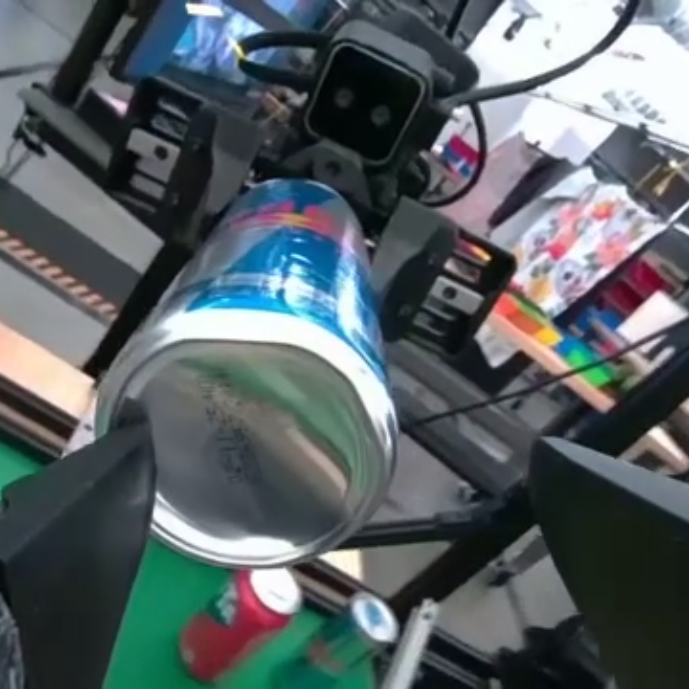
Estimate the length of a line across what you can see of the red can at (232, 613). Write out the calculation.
Physical size ≈ 5.8 cm
Edges: (218, 595), (258, 646)
Size in pixels = √((258 - 218)² + (646 - 595)²) = 65 px
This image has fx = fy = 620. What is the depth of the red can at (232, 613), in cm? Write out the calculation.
Distance from the camera = focal length × physical size / size in pixels = 620 × 5.8 / 65 = 55.3 cm
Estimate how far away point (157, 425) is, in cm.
10.9
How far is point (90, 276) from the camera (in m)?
2.65
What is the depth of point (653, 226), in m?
3.69
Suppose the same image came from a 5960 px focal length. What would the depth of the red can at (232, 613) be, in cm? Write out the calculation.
Distance from the camera = focal length × physical size / size in pixels = 5960 × 5.8 / 65 = 531.8 cm
